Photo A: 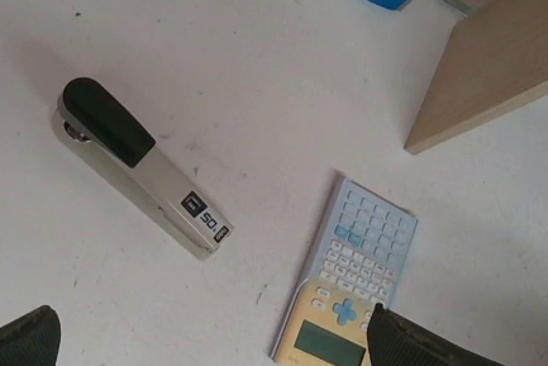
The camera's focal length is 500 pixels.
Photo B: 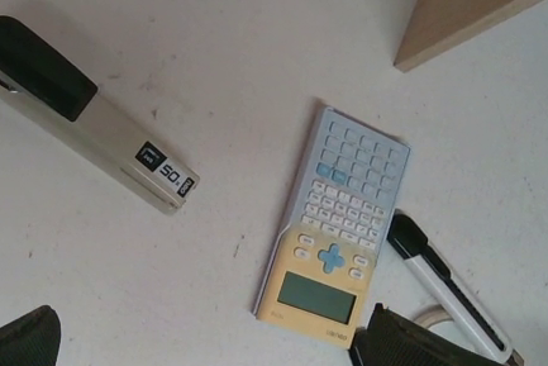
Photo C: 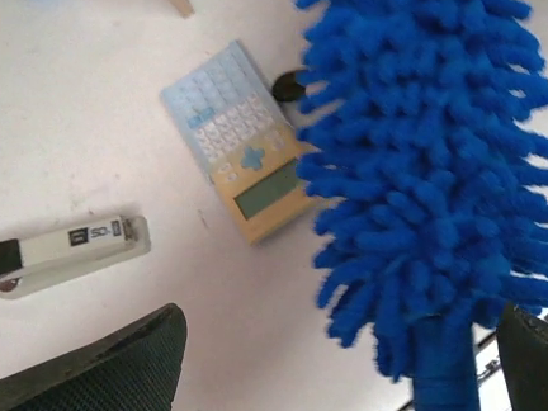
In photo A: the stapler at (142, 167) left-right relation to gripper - Left
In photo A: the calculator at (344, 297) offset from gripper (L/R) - 10.2 cm to the right
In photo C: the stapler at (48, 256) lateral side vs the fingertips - Left
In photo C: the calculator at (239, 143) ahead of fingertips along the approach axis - 24.6 cm
